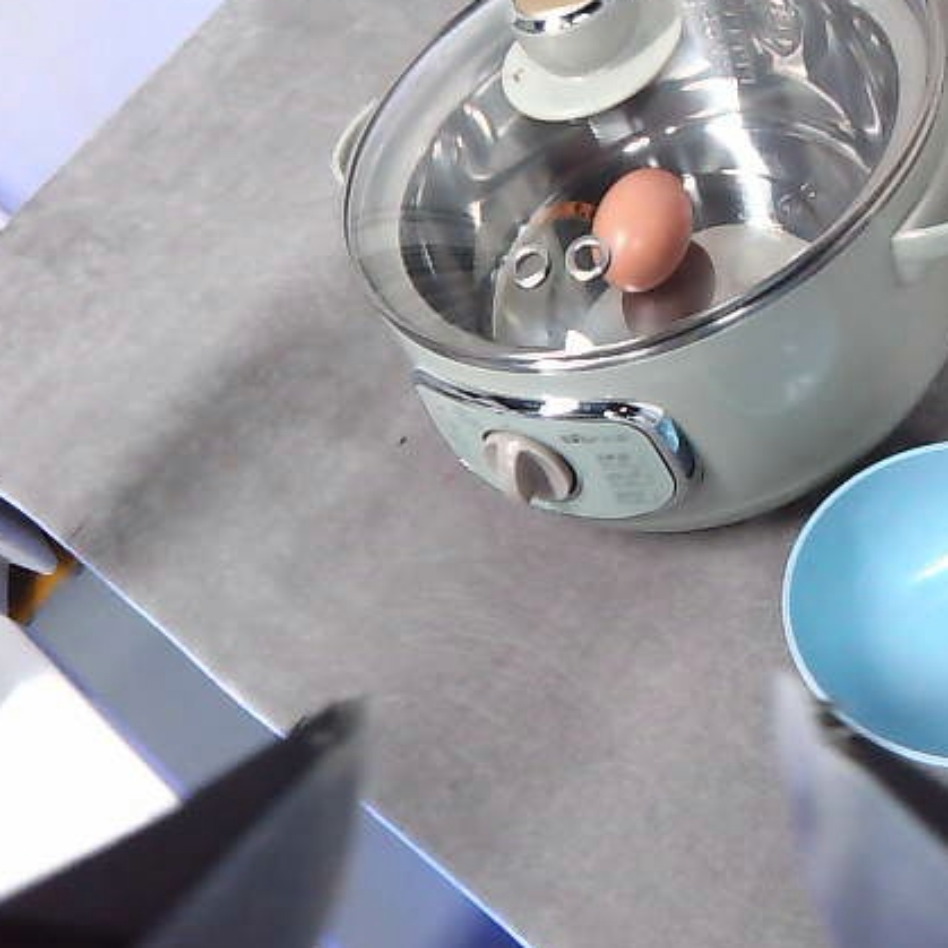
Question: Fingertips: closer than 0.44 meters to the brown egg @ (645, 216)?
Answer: Yes

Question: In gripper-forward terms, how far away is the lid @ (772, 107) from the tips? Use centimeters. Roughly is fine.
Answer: Along the tool axis, the lid @ (772, 107) sits beyond the tool tip by 37 centimeters.

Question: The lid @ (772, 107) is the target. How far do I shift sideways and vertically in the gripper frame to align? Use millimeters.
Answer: To line the gripper up with the lid @ (772, 107) in its own frame, it should move 85 millimeters right and 80 millimeters up.

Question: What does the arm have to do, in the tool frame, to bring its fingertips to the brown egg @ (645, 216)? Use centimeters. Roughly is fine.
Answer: The hand-frame displacement from the fingertips to the brown egg @ (645, 216) is 3 centimeters right, 4 centimeters up and 34 centimeters forward.

